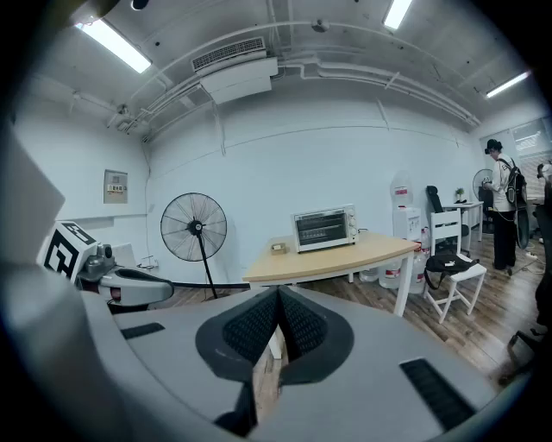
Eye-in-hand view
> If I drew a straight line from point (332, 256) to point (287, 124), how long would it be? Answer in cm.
about 186.2 centimetres
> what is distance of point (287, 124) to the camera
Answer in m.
about 1.629 metres
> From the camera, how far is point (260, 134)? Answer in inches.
about 66.0 inches
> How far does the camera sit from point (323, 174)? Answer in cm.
about 162.8 centimetres
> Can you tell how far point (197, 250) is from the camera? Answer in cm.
about 139.3 centimetres
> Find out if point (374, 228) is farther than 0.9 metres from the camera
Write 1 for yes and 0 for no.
1
